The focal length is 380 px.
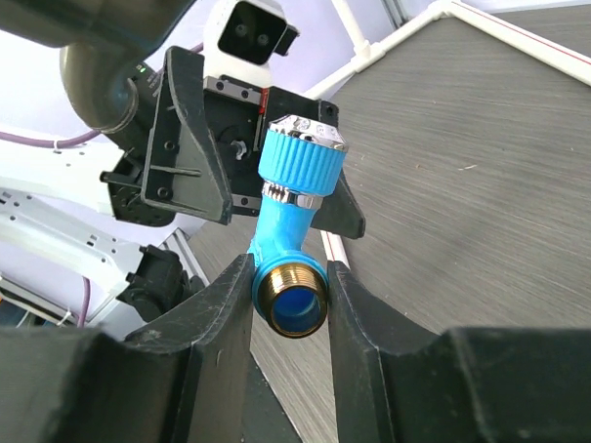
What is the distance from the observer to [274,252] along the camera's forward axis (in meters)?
0.169

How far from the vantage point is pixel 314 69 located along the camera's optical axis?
34.59 inches

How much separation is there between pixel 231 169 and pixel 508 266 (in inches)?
11.63

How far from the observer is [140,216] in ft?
1.275

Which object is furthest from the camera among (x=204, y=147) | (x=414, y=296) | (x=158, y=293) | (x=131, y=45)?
(x=158, y=293)

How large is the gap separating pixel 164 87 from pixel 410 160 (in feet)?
1.359

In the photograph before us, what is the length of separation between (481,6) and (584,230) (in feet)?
1.859

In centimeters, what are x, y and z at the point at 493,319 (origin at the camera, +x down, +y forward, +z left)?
(9.4, 36.2, -18.9)

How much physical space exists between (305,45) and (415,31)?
237mm

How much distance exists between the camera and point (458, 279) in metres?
0.408

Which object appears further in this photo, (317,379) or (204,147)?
(204,147)

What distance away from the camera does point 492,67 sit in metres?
0.589

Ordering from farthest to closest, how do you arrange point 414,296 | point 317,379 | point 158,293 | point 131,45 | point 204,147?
point 158,293 → point 414,296 → point 204,147 → point 131,45 → point 317,379

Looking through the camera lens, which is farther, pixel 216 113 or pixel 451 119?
pixel 451 119

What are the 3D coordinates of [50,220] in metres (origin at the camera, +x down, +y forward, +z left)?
(-0.002, 0.455, 0.293)

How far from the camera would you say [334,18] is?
0.853 meters

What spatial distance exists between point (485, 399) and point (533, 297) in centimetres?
38.8

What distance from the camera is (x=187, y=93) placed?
0.771 ft

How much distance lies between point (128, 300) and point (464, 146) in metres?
0.500

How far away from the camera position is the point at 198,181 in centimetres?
21.9

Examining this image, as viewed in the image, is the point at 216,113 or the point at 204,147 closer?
the point at 204,147

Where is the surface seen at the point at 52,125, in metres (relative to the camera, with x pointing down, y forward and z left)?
(-0.167, 0.661, 0.423)

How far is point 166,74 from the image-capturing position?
240mm
